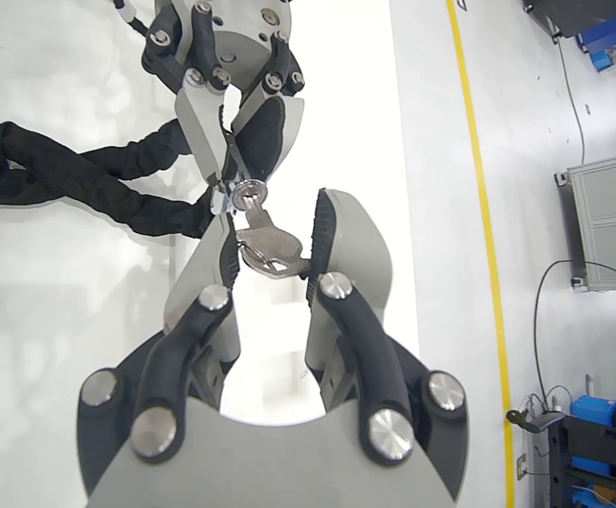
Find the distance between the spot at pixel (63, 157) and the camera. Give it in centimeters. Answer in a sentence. Its depth is about 22.2 cm.
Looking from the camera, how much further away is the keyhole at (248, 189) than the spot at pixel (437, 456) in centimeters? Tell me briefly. Estimated 7.9 cm.
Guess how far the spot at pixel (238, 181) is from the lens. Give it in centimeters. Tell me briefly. Approximately 15.1 cm.
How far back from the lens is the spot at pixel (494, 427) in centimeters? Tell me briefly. Estimated at 168.6 cm.
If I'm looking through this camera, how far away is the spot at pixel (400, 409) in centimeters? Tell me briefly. Roughly 6.9 cm from the viewpoint.
